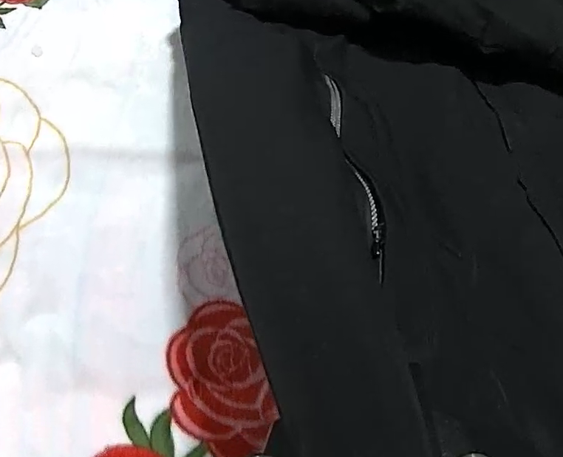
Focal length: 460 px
From the camera's point of view, is the large black jacket at <483, 195> more than 100mm away? -> yes
Camera distance of point <162, 79>? -> 335mm
Which object, point <501, 88> or point <185, 297>, has more distance to the camera? -> point <501, 88>
is point <442, 166> closer than 200mm to the camera -> no
Between the large black jacket at <483, 195> and point <442, 166>, what's the distance? -> 33mm
Checking: how far is point <179, 164> from my camera right now? -> 294mm
